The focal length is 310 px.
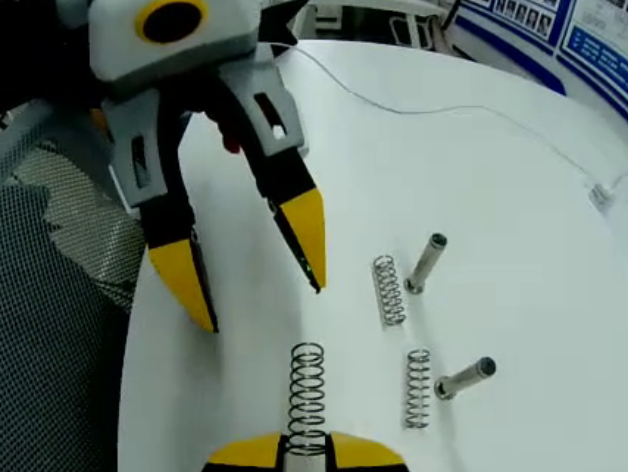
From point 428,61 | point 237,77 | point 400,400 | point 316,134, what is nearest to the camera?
point 237,77

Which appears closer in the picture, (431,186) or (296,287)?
(296,287)

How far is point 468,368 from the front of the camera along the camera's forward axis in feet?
0.484

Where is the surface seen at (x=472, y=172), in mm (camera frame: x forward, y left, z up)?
(327, -184, 80)

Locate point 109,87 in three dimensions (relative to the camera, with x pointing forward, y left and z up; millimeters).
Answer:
(109, 92, 74)

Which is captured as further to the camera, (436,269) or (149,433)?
(436,269)

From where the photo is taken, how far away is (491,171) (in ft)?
1.098

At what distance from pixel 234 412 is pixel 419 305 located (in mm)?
153

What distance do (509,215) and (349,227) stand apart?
0.183 m

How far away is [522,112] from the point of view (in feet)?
1.582

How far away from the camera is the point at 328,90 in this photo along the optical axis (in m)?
0.435

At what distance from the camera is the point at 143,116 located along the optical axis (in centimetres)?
12.8

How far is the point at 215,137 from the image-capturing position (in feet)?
1.152

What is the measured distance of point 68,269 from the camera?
208mm

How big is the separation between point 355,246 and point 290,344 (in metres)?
0.097

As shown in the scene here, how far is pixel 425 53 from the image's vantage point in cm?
63.0

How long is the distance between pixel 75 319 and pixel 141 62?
0.214m
